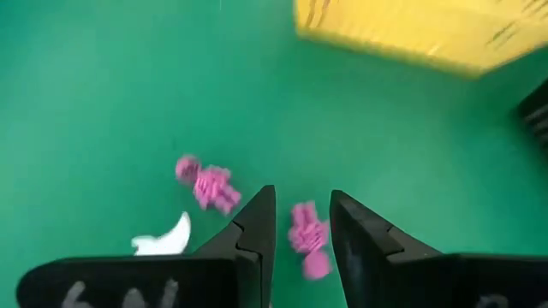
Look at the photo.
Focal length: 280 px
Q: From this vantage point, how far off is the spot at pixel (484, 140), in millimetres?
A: The depth is 177 mm.
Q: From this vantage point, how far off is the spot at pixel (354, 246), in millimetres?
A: The depth is 81 mm.
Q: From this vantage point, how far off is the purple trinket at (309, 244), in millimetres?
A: The depth is 138 mm.
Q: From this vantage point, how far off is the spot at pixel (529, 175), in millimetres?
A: The depth is 172 mm.
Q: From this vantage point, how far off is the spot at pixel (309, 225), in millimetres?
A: The depth is 142 mm.
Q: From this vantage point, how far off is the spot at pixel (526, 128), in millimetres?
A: The depth is 180 mm.
